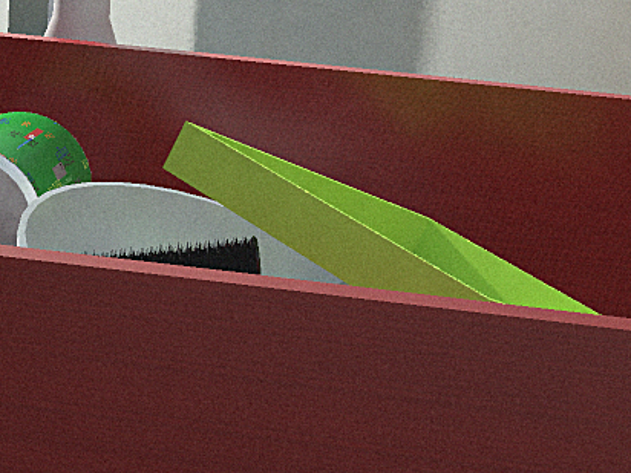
I need to know which is nearer the camera, the spot at pixel column 559, row 294 or the spot at pixel column 486, row 392. the spot at pixel column 486, row 392
For this photo, is the spot at pixel column 271, row 273 or the spot at pixel column 20, row 309 closer to the camera? the spot at pixel column 20, row 309
how far away is the spot at pixel column 440, row 218 from the camera in this shot
Roughly is fine. approx. 886 mm
In three-dimensional space, how far apart are the spot at pixel column 20, row 309 and the spot at pixel column 486, row 392? Roughly is fine. approx. 143 mm
Please report the distance between the lens and the spot at pixel column 593, row 355. Roughly is fine. approx. 493 mm
Would you say the spot at pixel column 604, row 351 sits under 800 mm away from the camera? Answer yes or no. yes
